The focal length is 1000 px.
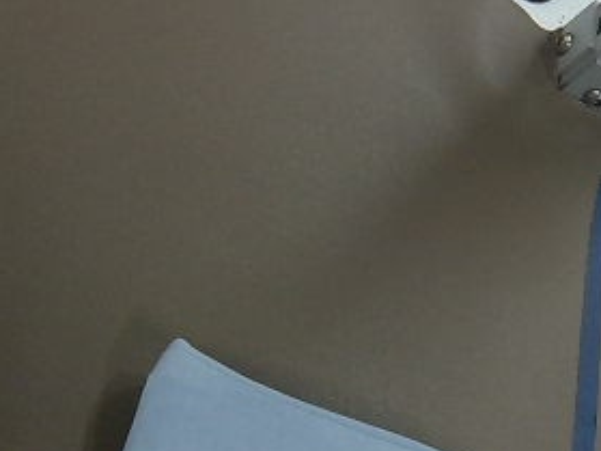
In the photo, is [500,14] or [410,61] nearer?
[410,61]

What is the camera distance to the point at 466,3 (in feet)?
1.325

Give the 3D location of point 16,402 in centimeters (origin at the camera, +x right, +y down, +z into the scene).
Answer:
(-7.2, 4.5, 26.0)

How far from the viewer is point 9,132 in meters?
0.290

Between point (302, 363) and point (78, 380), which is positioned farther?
point (302, 363)

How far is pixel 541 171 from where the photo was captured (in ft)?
1.269

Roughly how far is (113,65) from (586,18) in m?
0.198

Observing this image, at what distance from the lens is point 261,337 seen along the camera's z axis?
30.0cm

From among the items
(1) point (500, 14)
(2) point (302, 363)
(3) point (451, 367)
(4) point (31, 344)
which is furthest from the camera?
(1) point (500, 14)

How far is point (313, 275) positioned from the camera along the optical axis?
0.318m

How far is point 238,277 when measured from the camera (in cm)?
30.5

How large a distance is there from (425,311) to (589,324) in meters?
0.074

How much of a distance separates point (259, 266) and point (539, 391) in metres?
0.110

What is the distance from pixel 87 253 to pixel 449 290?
124mm

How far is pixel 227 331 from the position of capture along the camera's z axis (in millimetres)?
296

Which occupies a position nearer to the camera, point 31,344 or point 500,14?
point 31,344

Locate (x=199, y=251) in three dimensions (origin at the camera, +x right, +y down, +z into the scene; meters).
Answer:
(-0.030, 0.008, 0.302)

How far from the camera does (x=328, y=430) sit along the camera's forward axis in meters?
0.296

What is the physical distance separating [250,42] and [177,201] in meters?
0.071

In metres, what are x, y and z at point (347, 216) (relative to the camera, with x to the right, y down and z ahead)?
(0.016, -0.003, 0.334)

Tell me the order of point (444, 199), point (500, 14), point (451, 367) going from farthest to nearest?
point (500, 14)
point (444, 199)
point (451, 367)

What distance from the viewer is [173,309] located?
0.290m

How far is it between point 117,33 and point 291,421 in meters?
0.132
